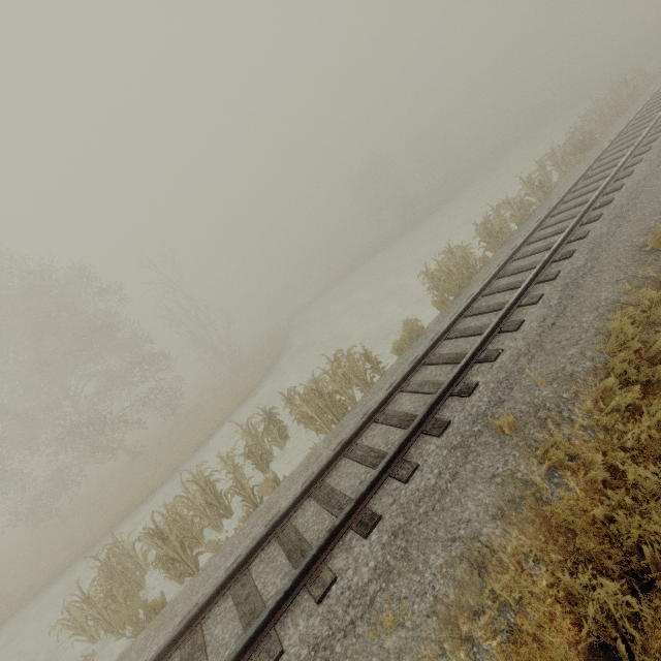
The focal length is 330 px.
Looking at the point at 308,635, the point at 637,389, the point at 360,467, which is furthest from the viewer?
the point at 360,467

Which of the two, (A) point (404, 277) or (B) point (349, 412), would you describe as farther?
(A) point (404, 277)

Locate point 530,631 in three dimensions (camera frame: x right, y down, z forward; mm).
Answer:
(1975, 2975, 3266)

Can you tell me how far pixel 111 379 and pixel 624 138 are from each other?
30.4 m

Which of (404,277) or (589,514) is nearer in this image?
(589,514)

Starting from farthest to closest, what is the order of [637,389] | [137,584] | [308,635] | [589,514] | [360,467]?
1. [137,584]
2. [360,467]
3. [637,389]
4. [308,635]
5. [589,514]

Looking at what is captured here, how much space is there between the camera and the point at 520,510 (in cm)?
404

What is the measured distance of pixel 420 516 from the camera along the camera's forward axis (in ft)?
15.3

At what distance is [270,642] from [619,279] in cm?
855

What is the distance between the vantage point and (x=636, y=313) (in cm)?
543

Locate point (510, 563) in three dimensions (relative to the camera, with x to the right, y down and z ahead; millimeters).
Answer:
(2009, 2596, 3684)

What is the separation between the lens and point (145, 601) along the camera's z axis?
7.27m

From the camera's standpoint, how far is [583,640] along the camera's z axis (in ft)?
10.0

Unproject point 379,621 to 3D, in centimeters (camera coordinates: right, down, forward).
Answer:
(57, 340, 386)

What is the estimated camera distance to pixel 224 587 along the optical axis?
567cm

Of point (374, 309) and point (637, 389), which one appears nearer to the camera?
point (637, 389)

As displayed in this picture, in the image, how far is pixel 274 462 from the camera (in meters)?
10.9

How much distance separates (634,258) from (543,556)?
6.47m

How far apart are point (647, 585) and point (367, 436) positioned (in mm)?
4515

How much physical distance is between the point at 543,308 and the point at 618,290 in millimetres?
1244

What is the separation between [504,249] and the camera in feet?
40.6

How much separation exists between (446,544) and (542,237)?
32.2 feet

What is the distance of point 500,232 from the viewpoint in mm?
13289
